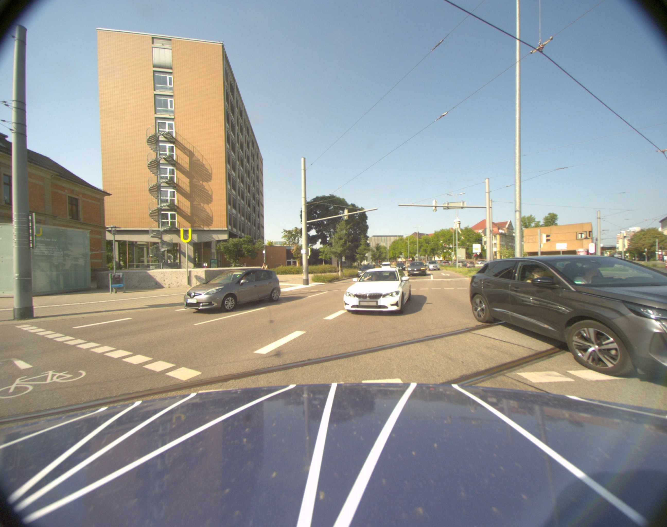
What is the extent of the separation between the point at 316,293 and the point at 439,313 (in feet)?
28.6

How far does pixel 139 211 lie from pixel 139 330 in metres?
40.3

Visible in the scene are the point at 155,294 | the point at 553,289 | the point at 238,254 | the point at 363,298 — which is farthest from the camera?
the point at 238,254

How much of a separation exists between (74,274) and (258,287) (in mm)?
15035

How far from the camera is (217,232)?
3875cm

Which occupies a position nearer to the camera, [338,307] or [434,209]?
[338,307]

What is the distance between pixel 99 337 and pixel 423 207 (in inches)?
718

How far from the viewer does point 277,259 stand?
1751 inches

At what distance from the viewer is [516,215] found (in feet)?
31.7

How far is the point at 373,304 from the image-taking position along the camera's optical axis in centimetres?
727

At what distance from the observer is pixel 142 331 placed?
22.2ft

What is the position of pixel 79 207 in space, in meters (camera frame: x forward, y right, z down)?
(25.88, -28.20, -6.44)

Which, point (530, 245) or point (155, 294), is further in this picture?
point (530, 245)

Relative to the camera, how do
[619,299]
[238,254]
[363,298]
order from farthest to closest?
[238,254]
[363,298]
[619,299]

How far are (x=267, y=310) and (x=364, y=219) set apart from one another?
51.4 m

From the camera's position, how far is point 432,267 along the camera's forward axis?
40.9 m

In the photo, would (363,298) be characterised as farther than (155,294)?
No

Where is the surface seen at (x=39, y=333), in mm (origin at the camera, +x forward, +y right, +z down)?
(7020, -8851, 2018)

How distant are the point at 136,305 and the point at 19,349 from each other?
6482 millimetres

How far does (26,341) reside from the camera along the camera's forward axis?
6.16m

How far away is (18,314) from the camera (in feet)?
31.3

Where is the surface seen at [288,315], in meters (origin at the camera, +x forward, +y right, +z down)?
(8.47, -1.67, 1.77)

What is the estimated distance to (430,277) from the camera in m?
24.3
